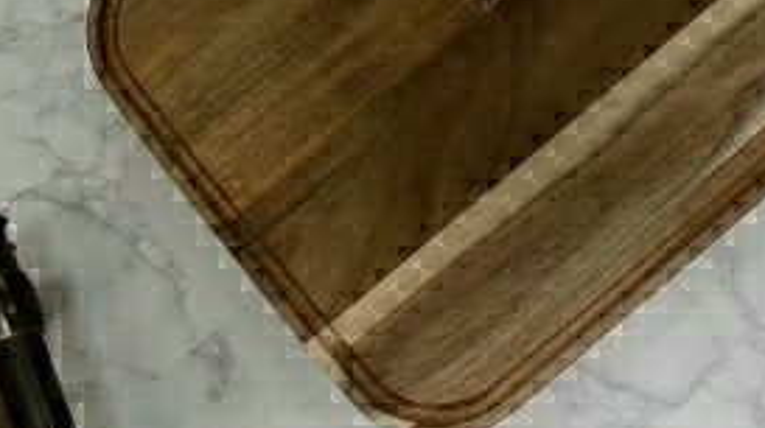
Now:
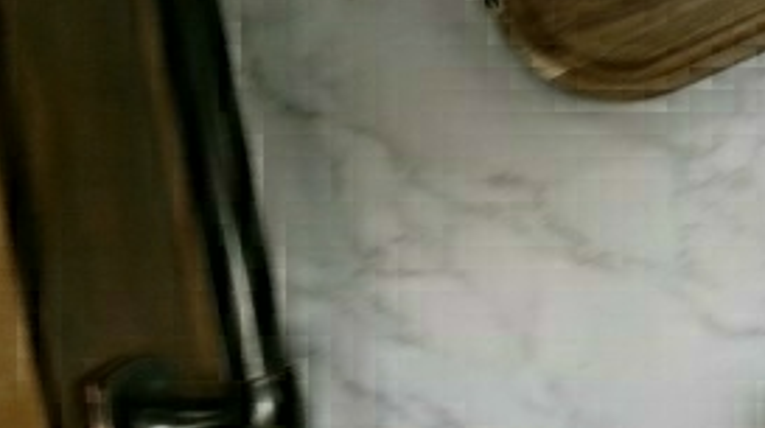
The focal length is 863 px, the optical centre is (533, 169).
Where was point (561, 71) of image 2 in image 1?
[410, 425]
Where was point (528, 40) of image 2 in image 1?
[376, 403]
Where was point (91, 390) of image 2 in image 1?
out of view
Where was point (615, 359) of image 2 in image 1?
out of view
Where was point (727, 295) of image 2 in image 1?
out of view
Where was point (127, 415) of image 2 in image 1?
out of view
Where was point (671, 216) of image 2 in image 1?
out of view
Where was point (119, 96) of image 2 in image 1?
out of view
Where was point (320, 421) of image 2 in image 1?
out of view
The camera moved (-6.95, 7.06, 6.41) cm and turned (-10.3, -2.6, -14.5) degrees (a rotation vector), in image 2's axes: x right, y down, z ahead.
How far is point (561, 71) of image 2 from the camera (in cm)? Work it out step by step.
Same point in image 1: (410, 425)
Lens distortion: small
With the camera's turn undone = (410, 425) rotated by (10.3, 2.6, 14.5) degrees = (414, 231)
Parallax in y = 231 - 71 = 160 px
Pixels from centre = 231 - 169 = 62 px
Depth = (focal length · move down - pixels from centre · move ahead) / parallax = (863 · 7.06 - 62 · 6.41) / 160 = (6092.78 - 397.42) / 160 = 5695.36 / 160 = 35.6 cm
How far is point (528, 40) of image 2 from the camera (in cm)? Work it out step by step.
Same point in image 1: (376, 403)
Lens distortion: small
With the camera's turn undone = (376, 403) rotated by (10.3, 2.6, 14.5) degrees = (387, 203)
Parallax in y = 203 - 40 = 163 px
Pixels from centre = 203 - 169 = 34 px
Depth = (focal length · move down - pixels from centre · move ahead) / parallax = (863 · 7.06 - 34 · 6.41) / 163 = (6092.78 - 217.94) / 163 = 5874.84 / 163 = 36.0 cm
